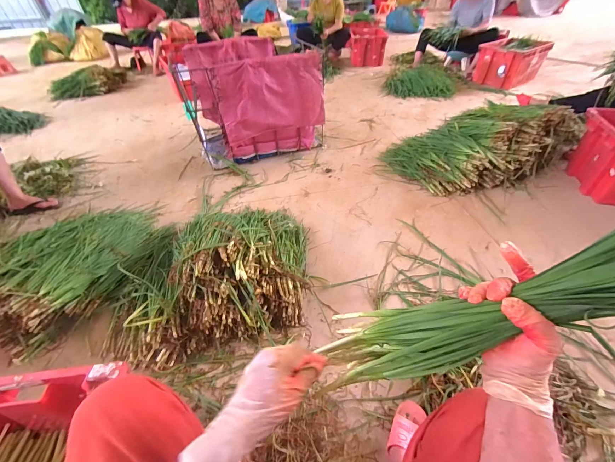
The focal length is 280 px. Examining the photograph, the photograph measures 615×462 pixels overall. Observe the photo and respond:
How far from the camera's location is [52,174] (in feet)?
5.425

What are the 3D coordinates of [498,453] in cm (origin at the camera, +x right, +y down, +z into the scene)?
(20.8, 24.1, 29.9)

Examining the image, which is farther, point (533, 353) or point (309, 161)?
point (309, 161)

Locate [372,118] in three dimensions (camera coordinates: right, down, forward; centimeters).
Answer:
(50.6, -87.8, 214.5)

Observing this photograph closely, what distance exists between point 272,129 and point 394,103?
51.73 inches

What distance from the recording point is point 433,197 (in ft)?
4.580

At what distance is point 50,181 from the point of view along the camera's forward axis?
63.03 inches

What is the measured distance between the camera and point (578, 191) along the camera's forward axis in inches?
54.82

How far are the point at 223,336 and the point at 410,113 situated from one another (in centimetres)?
211.9

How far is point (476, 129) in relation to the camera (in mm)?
1528

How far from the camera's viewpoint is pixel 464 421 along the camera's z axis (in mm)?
363

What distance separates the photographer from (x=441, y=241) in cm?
117.8

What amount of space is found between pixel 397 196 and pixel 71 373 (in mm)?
1374

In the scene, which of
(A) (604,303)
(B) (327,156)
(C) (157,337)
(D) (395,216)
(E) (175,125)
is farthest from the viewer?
(E) (175,125)

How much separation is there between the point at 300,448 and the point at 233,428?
19.67 inches

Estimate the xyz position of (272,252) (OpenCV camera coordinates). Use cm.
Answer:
(-12.5, 7.7, 97.8)

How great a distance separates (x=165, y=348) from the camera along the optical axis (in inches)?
33.60

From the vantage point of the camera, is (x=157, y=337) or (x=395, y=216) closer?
(x=157, y=337)

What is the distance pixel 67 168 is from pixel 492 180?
2476 mm

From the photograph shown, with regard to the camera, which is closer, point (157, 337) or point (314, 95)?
point (157, 337)

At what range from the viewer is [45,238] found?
3.729ft

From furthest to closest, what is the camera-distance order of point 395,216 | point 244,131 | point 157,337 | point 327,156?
point 327,156, point 244,131, point 395,216, point 157,337

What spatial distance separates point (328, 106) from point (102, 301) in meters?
2.063
